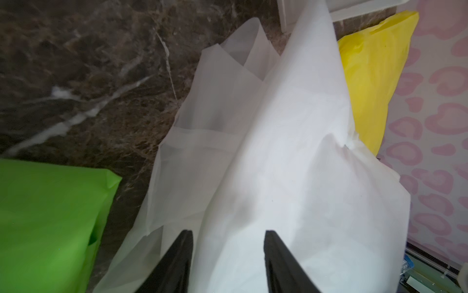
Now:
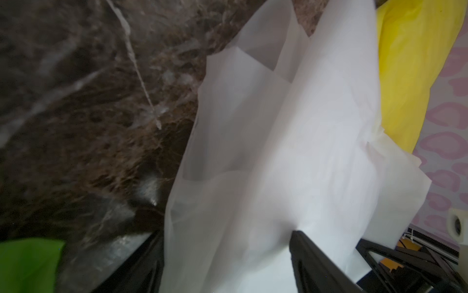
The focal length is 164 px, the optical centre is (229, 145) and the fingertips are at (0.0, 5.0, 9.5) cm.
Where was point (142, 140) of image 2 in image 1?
[168, 121]
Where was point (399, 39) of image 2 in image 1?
[350, 65]
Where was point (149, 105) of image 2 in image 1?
[175, 99]
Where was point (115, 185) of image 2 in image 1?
[149, 149]
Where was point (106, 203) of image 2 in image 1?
[142, 161]
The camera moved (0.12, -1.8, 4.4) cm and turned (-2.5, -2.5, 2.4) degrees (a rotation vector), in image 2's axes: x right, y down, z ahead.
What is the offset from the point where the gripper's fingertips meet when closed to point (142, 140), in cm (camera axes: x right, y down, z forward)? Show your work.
Same point in image 1: (168, 121)
Lens distortion: small
Without the rotation = (168, 121) rotated by (2.5, 2.5, -2.4) degrees = (175, 116)
Shift in x = 175 - 142 = 33 px
Pixels from centre = 175 - 229 = -54 px
Depth = (focal length * move right - pixels from centre * move ahead) / shift = (164 * 0.12 - (-54) * 4.4) / 33 = (19.68 - (-237.6)) / 33 = 257.28 / 33 = 7.8 cm
Right of the camera = (x - centre x) * depth / focal length = (142 - 229) * 7.8 / 164 = -4.1 cm
Down from the camera = (y - centre y) * depth / focal length = (140 - 145) * 7.8 / 164 = -0.2 cm
From the fingertips = (right, down, depth) - fingertips = (-4.1, -0.2, 7.8) - (0.0, 5.0, 9.5) = (-4.1, -5.2, -1.7) cm
Is that point where the fingertips would close? no
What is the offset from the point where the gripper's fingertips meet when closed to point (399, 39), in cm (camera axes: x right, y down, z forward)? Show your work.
Same point in image 1: (350, 65)
Lens distortion: small
Without the rotation = (350, 65) rotated by (2.5, 2.5, -2.4) degrees = (361, 47)
Shift in x = 361 - 399 = -38 px
Pixels from centre = 361 - 229 = 132 px
Depth = (focal length * move right - pixels from centre * move ahead) / shift = (164 * 0.12 - 132 * 4.4) / (-38) = (19.68 - 580.8) / (-38) = -561.12 / (-38) = 14.8 cm
Right of the camera: about 15.4 cm
Down from the camera: about -9.0 cm
From the fingertips = (right, down, depth) - fingertips = (15.4, -9.0, 14.8) - (0.0, 5.0, 9.5) = (15.4, -14.0, 5.3) cm
Is that point where the fingertips would close? no
